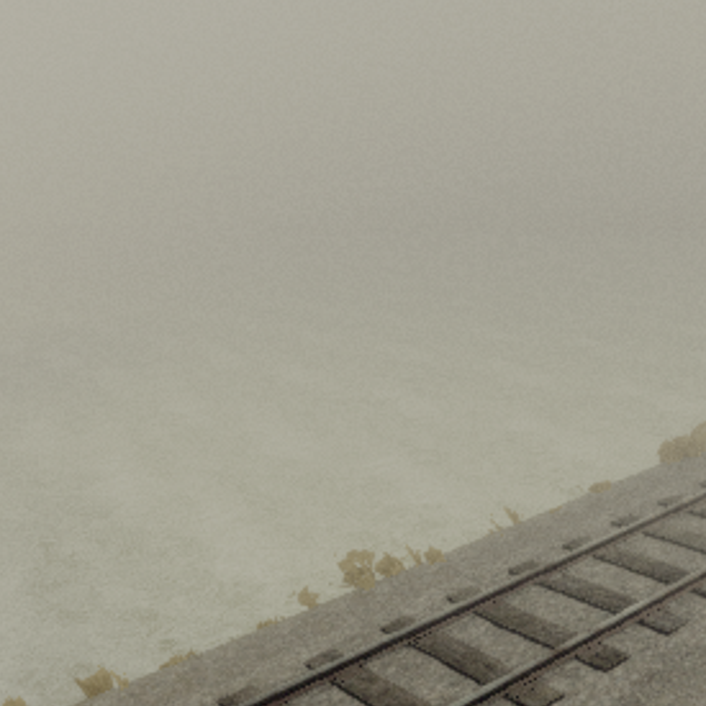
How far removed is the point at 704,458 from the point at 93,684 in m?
14.1

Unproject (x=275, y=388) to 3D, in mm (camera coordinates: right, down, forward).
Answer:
(-2841, 1348, 29727)

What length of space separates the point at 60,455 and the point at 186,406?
5893 millimetres

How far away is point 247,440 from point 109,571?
907 cm

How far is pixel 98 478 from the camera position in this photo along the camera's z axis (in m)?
20.3

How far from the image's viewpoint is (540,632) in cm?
1149

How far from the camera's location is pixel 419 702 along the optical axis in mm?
9749

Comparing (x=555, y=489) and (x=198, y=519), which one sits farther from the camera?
(x=555, y=489)

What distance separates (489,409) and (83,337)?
2066 centimetres

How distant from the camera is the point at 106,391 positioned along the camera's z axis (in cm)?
2883

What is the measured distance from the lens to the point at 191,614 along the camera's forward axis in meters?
13.7

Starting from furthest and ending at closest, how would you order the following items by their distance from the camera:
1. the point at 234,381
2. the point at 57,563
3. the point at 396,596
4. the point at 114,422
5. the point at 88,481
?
the point at 234,381 > the point at 114,422 > the point at 88,481 > the point at 57,563 > the point at 396,596

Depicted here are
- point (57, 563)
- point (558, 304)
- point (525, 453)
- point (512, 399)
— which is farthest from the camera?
point (558, 304)

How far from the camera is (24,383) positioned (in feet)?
97.7

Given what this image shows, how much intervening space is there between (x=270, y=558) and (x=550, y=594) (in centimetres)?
575

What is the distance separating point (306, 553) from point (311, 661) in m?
6.05

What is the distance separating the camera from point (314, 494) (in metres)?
19.9

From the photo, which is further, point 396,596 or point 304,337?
point 304,337

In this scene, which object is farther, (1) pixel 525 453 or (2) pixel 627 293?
(2) pixel 627 293
